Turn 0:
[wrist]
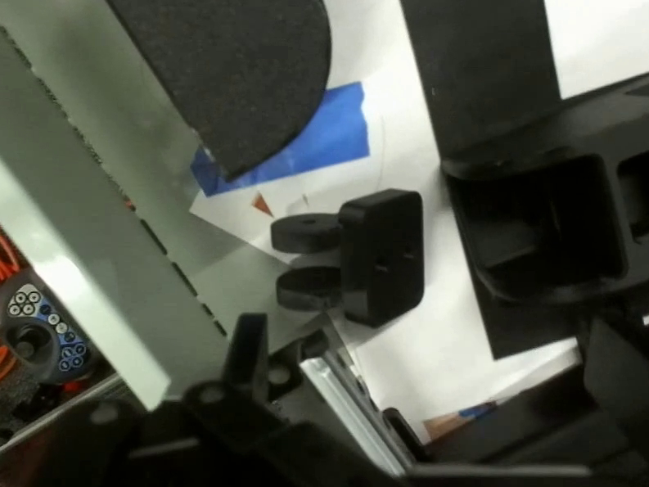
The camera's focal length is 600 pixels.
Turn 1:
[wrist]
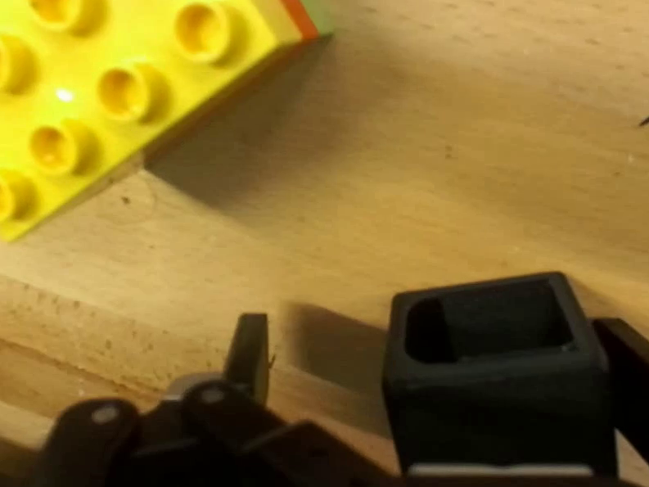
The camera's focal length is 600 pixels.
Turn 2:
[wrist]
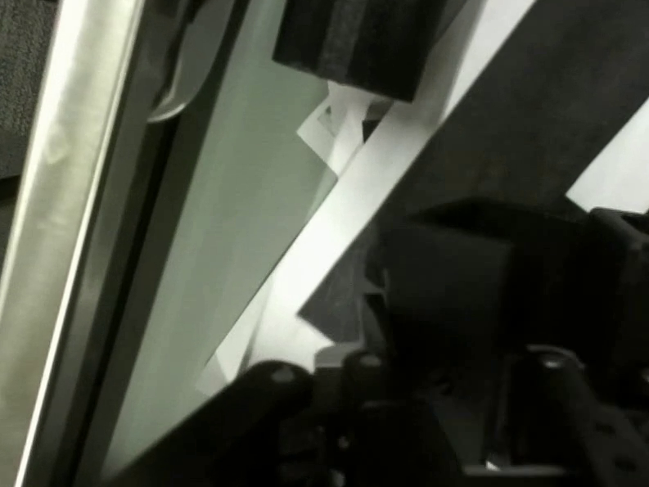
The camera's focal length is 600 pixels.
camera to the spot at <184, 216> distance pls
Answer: 20.5 cm
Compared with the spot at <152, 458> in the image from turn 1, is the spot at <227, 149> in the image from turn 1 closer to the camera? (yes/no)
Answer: no
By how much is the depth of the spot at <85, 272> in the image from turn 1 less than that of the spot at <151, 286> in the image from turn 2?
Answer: 3.5 cm
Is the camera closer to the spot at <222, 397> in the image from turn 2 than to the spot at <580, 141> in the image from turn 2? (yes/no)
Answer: yes
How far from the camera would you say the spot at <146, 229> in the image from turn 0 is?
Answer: 20.2 cm
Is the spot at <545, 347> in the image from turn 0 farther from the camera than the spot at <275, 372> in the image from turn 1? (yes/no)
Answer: yes
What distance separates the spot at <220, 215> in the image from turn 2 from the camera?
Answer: 20.2 cm
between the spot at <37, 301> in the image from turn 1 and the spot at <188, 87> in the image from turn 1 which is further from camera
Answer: the spot at <37, 301> in the image from turn 1
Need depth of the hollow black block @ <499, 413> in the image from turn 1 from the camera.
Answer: 12.6 cm
